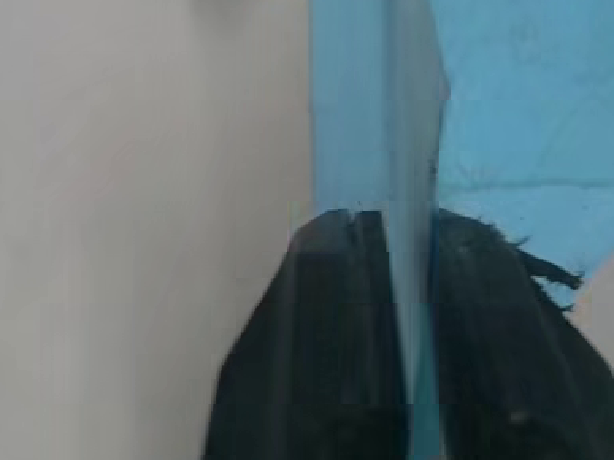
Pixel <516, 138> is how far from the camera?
Approx. 11 cm.
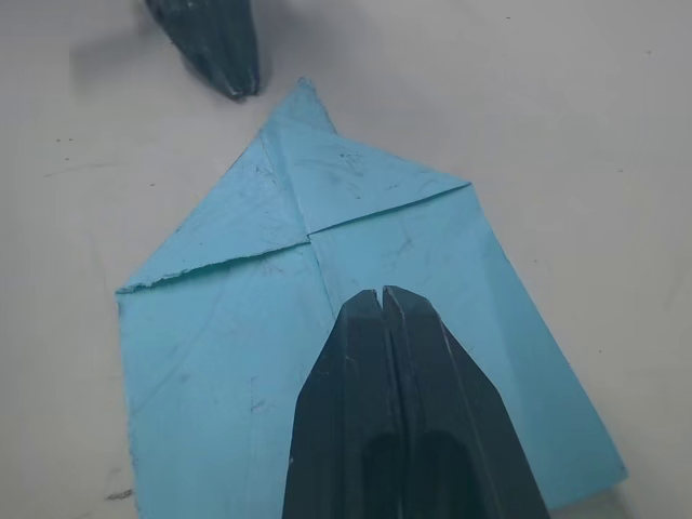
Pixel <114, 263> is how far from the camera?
Approx. 12 cm.
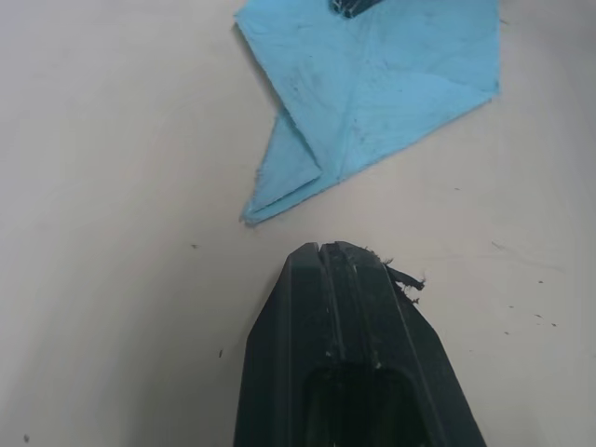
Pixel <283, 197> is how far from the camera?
Approx. 10 cm.
